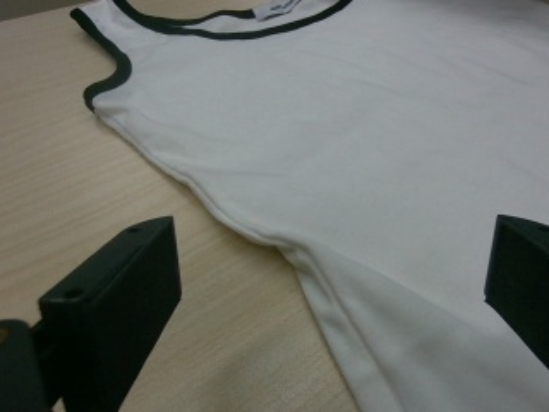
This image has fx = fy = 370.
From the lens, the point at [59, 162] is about 8.1 in away.
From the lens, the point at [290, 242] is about 5.7 in away.
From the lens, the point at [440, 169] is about 6.7 in away.
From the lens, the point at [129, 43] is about 12.2 in away.
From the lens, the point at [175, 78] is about 10.3 in away.
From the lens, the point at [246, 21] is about 12.7 in away.
